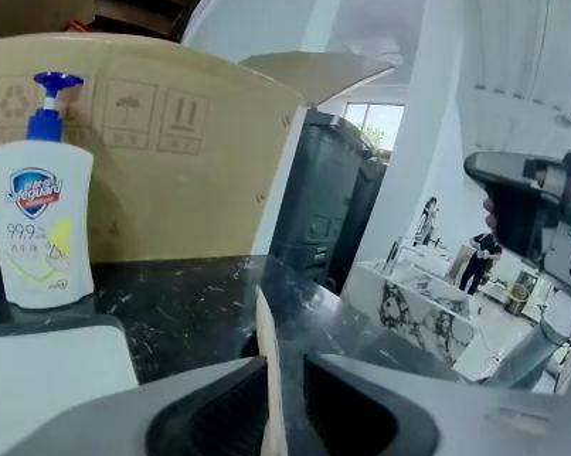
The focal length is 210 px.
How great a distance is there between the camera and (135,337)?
0.14 meters

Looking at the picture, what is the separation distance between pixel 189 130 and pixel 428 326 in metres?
0.74

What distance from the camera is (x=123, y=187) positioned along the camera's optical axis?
0.20m

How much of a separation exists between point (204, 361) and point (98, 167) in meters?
0.22

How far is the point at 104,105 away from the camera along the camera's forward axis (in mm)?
158

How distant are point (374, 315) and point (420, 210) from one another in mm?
759

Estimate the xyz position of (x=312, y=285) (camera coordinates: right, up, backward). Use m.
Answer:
(0.045, -0.094, -0.342)

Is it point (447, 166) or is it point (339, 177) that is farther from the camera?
point (447, 166)

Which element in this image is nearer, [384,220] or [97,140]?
[97,140]

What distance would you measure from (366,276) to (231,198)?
0.59m

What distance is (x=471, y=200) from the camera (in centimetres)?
440.5

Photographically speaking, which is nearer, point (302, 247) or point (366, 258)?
point (302, 247)

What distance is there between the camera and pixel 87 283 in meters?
0.16

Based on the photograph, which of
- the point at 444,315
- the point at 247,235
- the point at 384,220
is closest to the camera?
the point at 247,235

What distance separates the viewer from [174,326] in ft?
0.57

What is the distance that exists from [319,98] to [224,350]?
1.219ft

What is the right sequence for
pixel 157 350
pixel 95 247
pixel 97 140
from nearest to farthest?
pixel 157 350
pixel 97 140
pixel 95 247

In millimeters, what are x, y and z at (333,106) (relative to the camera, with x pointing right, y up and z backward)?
(1454, 3695, -6109)

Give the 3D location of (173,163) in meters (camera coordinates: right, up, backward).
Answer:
(-0.129, 0.078, -0.231)

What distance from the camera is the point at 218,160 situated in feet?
0.88

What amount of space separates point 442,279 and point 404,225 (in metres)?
0.58

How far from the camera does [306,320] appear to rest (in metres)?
0.25

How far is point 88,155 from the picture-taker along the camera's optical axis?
142mm
